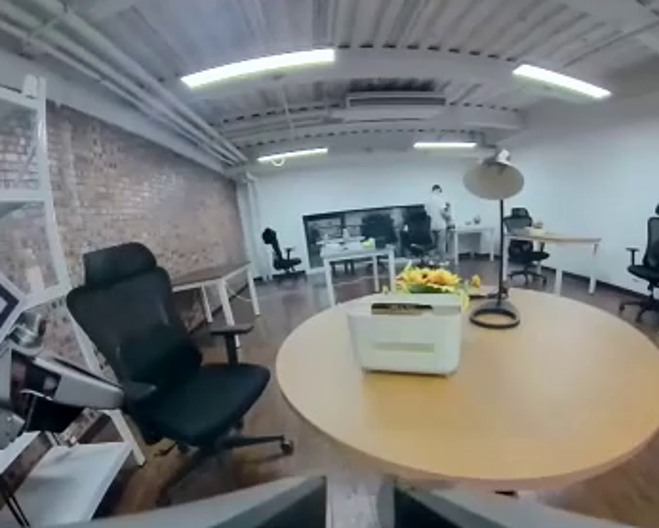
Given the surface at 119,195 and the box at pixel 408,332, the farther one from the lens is the surface at 119,195.
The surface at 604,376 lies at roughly 37.2 centimeters from the camera.
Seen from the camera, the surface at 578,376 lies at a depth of 39.4 centimeters.
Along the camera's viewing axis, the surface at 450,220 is 566.5 centimeters out.
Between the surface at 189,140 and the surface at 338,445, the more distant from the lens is the surface at 189,140.
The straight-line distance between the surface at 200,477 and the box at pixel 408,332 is 135.4 centimeters.
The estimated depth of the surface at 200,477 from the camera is 110.8 centimeters.
